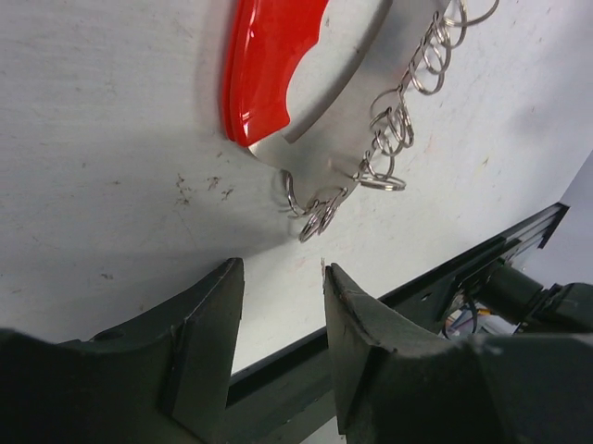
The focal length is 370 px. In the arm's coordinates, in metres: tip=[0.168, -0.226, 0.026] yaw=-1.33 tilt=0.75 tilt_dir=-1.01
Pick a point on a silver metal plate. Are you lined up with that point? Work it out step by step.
Silver metal plate: pixel (321, 156)
Going straight down, the gripper lands at: (262, 251)
Offset right in the image ≈ 0.030 m
Offset up in the image ≈ 0.037 m
Image right, in the arm's axes = (cos(yaw), sin(yaw)) = (cos(-1.33), sin(-1.33)) = (0.238, -0.971)
Image up, in the arm's axes = (-sin(yaw), cos(yaw)) = (0.971, 0.238)
Move = offset right × image right + offset up × image up = 0.030 × (0.238, -0.971) + 0.037 × (0.971, 0.238) = (0.043, -0.020) m
Goal = tip + move = (0.168, -0.226) + (0.043, -0.020) = (0.211, -0.246) m
Length of the move = √(0.043² + (-0.020)²) = 0.047 m
Lined up (within 0.02 m)? 0.047 ≥ 0.02, so no
